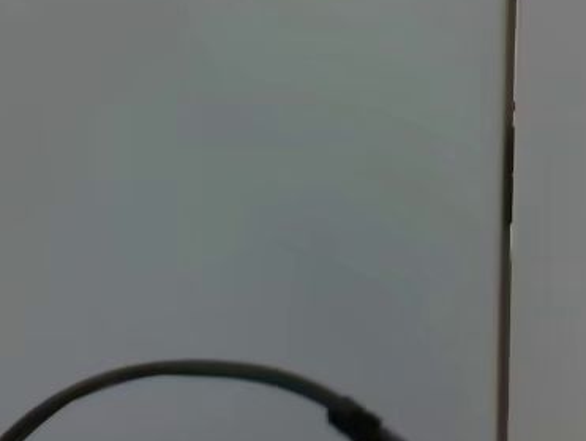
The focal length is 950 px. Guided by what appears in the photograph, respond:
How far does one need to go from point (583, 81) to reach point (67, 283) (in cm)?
25.8

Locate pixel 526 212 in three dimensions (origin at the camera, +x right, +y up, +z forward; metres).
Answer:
(0.095, 0.003, 0.391)

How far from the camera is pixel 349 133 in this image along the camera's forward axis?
16.32 inches

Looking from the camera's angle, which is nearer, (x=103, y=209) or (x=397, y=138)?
(x=397, y=138)

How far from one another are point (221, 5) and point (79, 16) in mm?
75

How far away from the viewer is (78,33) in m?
0.46

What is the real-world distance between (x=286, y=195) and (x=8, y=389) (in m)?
0.18

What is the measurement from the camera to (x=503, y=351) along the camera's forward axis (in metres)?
0.40

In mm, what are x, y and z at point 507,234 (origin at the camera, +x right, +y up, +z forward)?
(88, -6, 395)

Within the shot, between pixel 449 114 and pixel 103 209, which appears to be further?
pixel 103 209

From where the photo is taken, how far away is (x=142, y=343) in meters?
0.46

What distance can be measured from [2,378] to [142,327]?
0.09 meters

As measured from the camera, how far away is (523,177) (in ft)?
1.28

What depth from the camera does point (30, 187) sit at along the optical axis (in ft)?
1.55

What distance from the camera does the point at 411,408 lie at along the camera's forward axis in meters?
0.42

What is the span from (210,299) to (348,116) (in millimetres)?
107

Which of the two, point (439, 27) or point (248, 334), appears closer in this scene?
point (439, 27)

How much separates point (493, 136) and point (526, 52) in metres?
0.04

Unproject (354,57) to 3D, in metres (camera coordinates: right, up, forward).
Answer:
(0.027, 0.070, 0.411)

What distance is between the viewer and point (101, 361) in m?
0.47

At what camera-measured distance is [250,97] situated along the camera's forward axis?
0.43 metres
